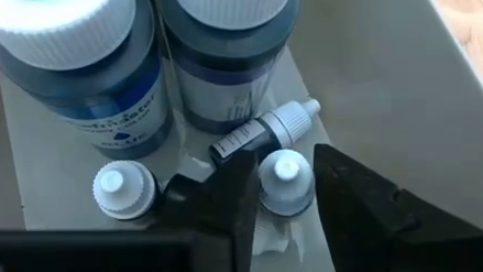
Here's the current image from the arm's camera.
1. Ignore everything else; how wide is the white cap at (x=123, y=182)? Reply in plain English.
1.8cm or so.
